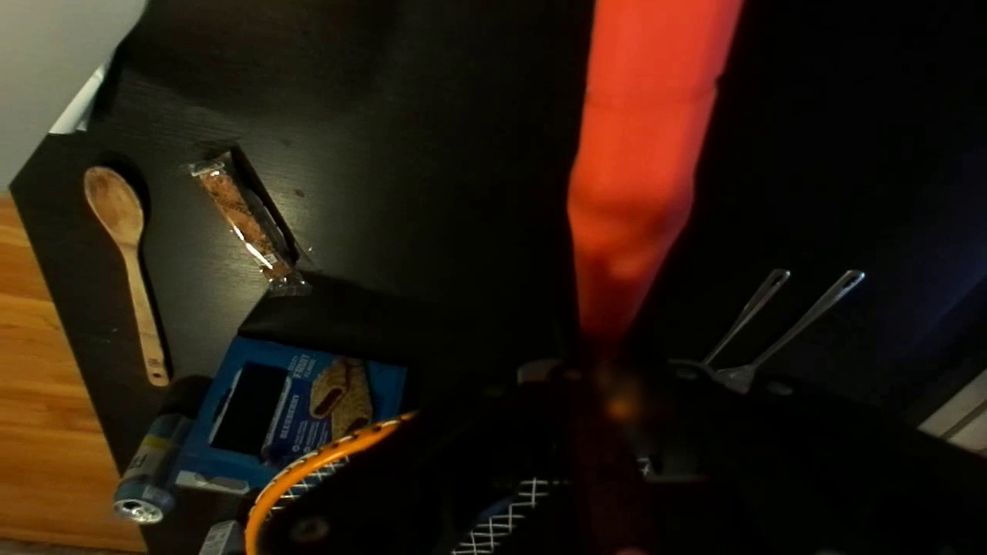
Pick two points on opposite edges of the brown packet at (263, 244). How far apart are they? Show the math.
True size ≈ 16.5 cm
Edges: (208, 160), (297, 295)
Size in the image = √((297 - 208)² + (295 - 160)²) = 162 px
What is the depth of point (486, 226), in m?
0.550
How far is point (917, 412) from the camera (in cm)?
72.8
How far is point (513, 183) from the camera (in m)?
0.520
